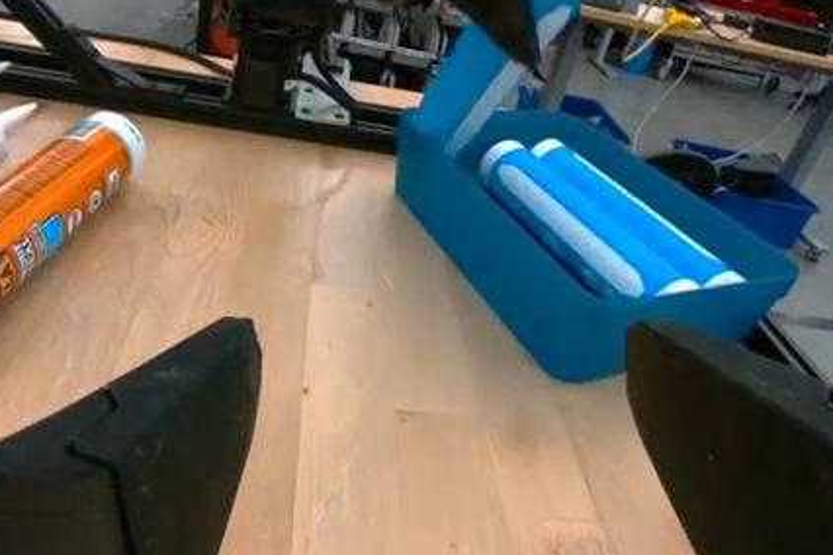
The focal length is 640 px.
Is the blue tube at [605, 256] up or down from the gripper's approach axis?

down

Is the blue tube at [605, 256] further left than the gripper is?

no

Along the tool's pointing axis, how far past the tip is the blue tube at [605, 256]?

288 millimetres

